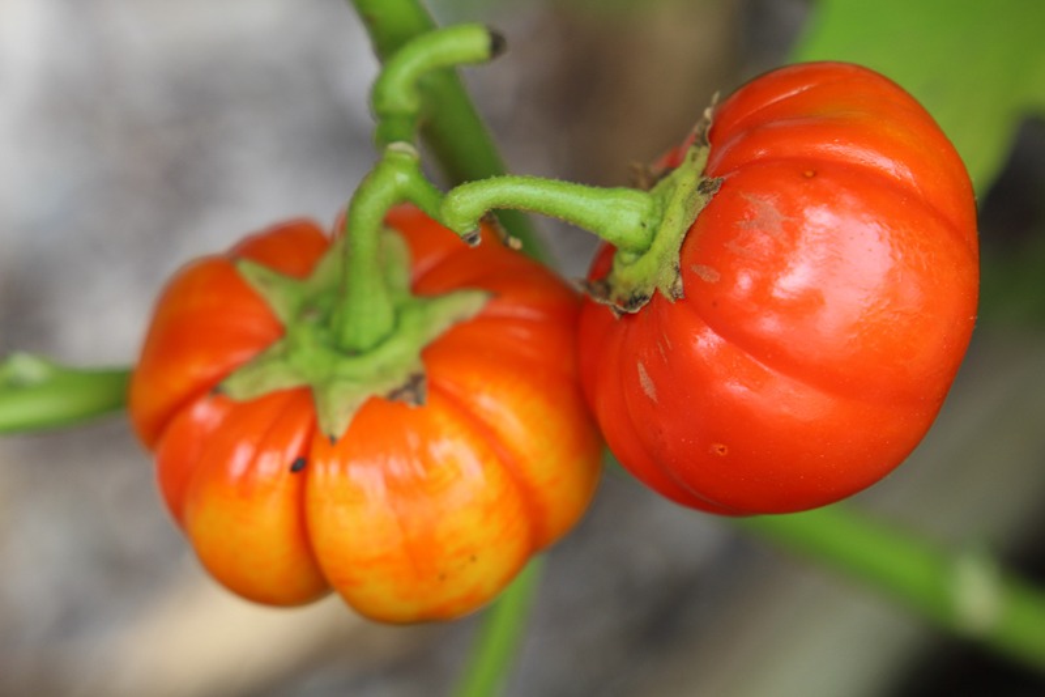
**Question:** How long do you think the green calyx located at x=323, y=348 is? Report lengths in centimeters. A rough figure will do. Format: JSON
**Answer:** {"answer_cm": 3}

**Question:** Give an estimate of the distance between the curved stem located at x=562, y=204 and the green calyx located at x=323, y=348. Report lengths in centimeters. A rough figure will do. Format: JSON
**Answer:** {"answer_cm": 4}

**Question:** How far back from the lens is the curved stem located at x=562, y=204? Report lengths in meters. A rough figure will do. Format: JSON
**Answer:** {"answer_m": 0.19}

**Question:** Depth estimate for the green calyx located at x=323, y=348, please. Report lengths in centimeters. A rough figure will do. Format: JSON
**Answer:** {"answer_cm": 22}

